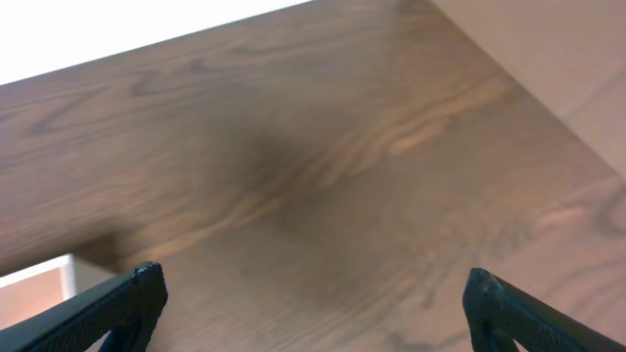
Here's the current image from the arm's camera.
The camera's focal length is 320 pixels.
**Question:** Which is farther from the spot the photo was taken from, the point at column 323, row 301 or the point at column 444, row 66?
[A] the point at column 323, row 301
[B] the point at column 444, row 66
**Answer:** B

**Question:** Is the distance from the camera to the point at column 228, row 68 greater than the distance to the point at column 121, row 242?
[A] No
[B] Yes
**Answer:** B

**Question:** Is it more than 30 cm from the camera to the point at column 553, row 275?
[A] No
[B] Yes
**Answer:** B

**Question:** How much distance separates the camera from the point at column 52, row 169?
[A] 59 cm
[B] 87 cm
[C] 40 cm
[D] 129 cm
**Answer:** C

